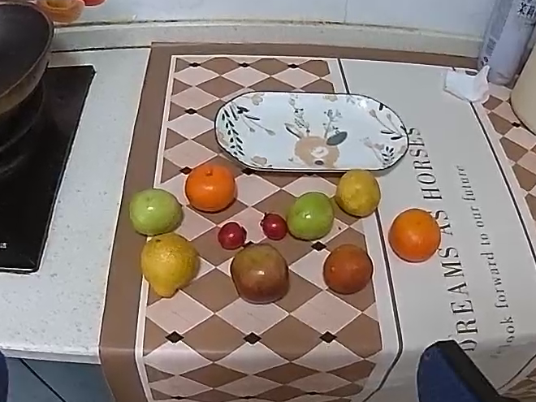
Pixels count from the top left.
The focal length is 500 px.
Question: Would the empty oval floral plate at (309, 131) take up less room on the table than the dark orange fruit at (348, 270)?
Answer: no

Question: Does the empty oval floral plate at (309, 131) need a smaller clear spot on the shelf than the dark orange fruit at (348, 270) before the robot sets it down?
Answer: no

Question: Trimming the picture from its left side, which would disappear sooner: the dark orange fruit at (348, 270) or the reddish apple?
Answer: the reddish apple

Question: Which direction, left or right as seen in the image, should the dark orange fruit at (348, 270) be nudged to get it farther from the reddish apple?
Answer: right

